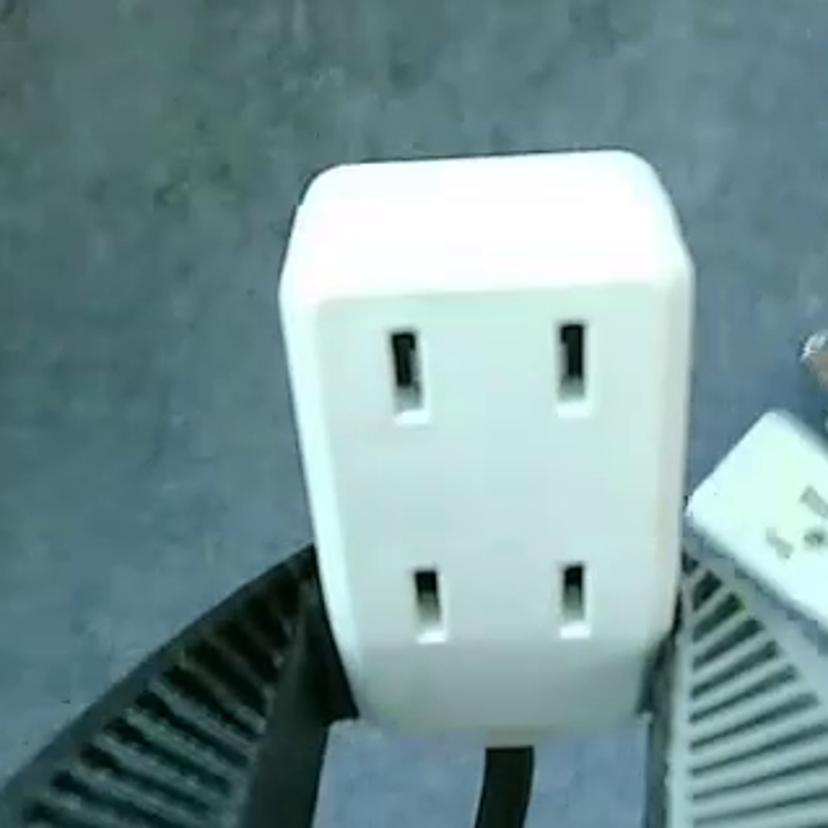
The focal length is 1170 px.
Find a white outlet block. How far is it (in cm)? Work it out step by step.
Position in the image: (491, 414)
Endpoints: (305, 459), (683, 438)
Span in pixels = √((683 - 305)² + (459 - 438)²) = 379 px
Actual span ≈ 3.4 cm
Depth = focal length · actual span / span in pixels = 1170 · 3.4 / 379 = 10.5 cm
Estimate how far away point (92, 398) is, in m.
0.30
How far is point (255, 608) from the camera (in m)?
0.12
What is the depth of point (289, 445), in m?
0.29
